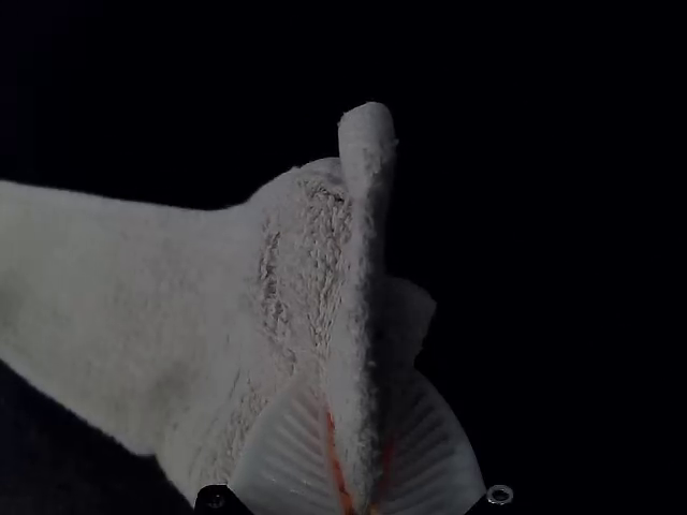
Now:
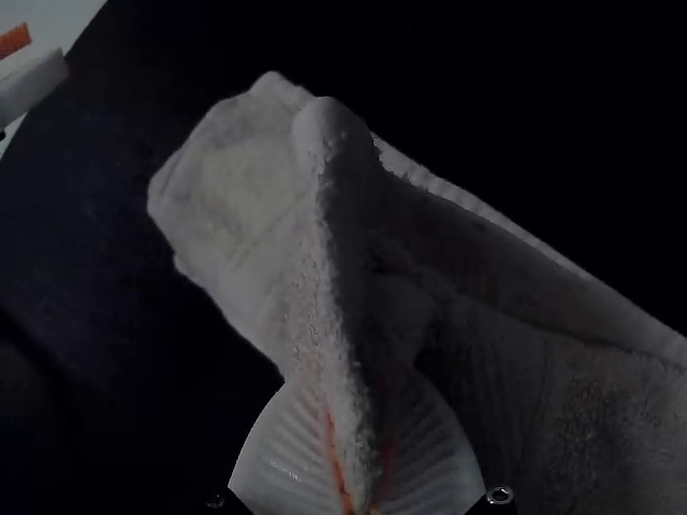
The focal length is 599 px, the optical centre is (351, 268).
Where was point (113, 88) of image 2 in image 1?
out of view
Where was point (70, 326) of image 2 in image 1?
out of view
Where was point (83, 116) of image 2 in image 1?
out of view
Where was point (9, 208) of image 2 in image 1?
out of view
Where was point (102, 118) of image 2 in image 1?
out of view
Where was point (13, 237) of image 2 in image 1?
out of view
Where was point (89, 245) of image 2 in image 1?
out of view
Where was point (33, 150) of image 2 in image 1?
out of view
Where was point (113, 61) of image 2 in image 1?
out of view
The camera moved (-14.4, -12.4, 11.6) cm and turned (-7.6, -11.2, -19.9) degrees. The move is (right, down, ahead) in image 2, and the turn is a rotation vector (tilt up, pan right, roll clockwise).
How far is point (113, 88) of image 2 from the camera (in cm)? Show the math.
In image 1: out of view, so can't triangulate
Depth: about 36.9 cm
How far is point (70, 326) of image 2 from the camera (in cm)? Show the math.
In image 1: out of view, so can't triangulate
Depth: about 30.8 cm
